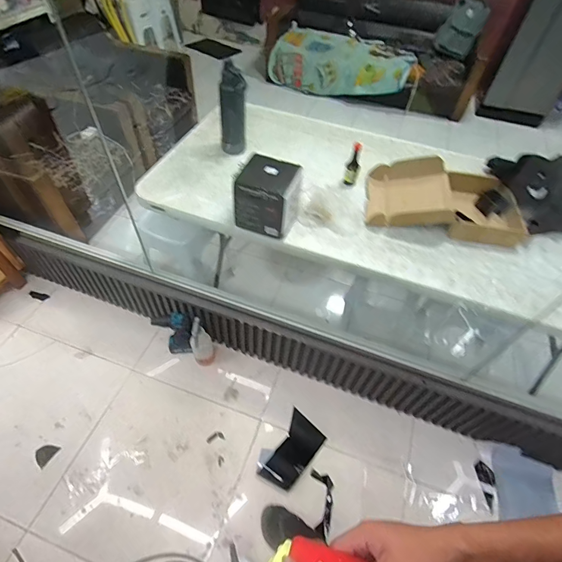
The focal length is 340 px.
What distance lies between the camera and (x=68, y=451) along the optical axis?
51.35 inches

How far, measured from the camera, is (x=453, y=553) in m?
0.36

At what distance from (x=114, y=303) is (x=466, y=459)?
5.438 ft

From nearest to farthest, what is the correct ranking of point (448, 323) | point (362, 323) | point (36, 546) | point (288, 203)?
point (288, 203)
point (36, 546)
point (448, 323)
point (362, 323)

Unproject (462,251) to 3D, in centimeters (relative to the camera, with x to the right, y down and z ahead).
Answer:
(55.2, -9.0, 104.5)

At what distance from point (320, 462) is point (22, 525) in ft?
3.45

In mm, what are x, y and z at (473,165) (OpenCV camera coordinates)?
(742, -446, 1329)

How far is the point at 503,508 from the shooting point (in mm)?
1267

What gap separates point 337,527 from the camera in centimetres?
120.6

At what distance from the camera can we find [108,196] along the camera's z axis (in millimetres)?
1937

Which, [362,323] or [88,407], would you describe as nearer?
[88,407]

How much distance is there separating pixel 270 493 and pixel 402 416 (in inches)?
24.24

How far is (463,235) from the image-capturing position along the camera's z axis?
3.504ft

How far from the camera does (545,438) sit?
3.831 ft

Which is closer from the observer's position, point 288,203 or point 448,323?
point 288,203

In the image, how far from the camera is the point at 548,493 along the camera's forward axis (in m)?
1.29

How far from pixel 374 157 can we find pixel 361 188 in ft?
0.52

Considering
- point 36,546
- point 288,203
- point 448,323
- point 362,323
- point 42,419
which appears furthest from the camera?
point 362,323

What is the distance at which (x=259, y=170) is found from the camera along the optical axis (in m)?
0.97

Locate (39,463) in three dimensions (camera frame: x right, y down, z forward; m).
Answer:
(-0.898, 0.677, 1.275)

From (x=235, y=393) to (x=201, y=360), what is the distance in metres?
0.20

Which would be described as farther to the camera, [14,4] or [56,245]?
[14,4]

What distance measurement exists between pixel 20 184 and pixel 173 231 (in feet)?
2.36
